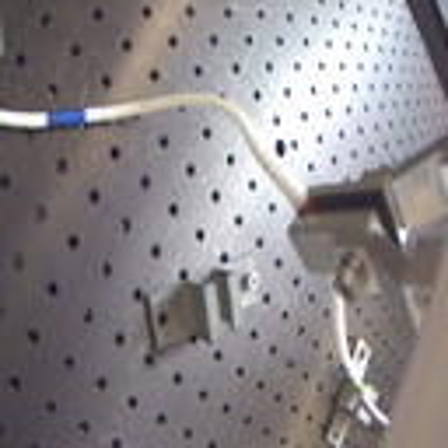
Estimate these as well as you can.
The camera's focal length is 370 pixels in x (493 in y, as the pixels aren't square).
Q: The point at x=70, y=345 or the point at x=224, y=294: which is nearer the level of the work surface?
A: It's the point at x=70, y=345.
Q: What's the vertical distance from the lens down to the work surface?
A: It's 22.3 cm up.
